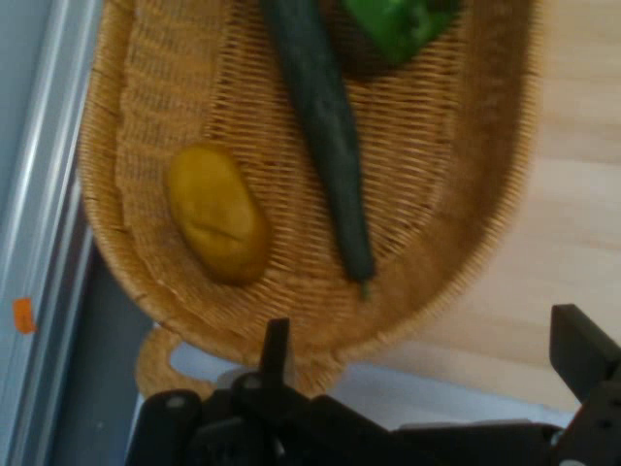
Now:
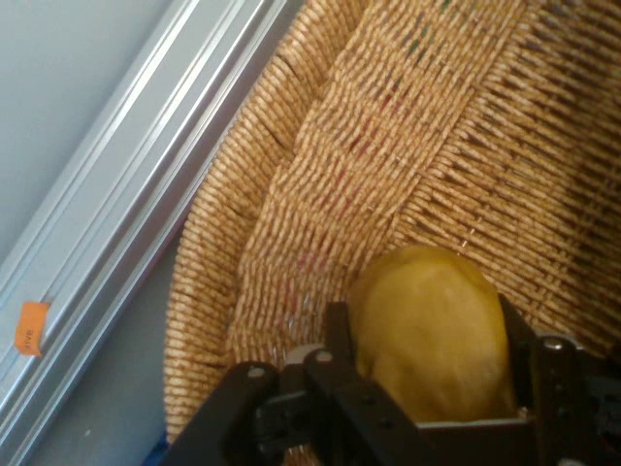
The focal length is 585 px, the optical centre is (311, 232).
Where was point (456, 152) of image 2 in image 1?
[218, 91]
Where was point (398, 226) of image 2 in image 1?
[202, 140]
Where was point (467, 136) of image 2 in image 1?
[220, 80]
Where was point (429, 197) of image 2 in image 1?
[213, 119]
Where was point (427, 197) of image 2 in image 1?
[212, 119]
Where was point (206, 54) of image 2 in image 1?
[72, 99]
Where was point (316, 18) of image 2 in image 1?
[107, 46]
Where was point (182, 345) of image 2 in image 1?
[98, 224]
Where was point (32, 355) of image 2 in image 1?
[32, 332]
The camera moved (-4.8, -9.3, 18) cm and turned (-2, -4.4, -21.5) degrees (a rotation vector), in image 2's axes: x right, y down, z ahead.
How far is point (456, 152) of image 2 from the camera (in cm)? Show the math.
Match in image 1: (218, 91)
Lens distortion: small
With the camera's turn undone = (218, 91) rotated by (2, 4.4, 21.5) degrees = (324, 54)
Disparity in x = 324 - 456 = -132 px
Pixels from centre = 324 - 311 = 13 px
Depth = (focal length * move right - pixels from centre * move ahead) / disparity = (585 * (-4.8) - 13 * 18) / (-132) = (-2808 - 234) / (-132) = -3042 / (-132) = 23.0 cm
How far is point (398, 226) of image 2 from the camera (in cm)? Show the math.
Match in image 1: (202, 140)
Lens distortion: small
With the camera's turn undone = (202, 140) rotated by (2, 4.4, 21.5) degrees = (291, 95)
Disparity in y = 95 - 226 = -131 px
Pixels from centre = 95 - 232 = -137 px
Depth = (focal length * move down - pixels from centre * move ahead) / disparity = (585 * (-9.3) - (-137) * 18) / (-131) = (-5440.5 - (-2466)) / (-131) = -2974.5 / (-131) = 22.7 cm
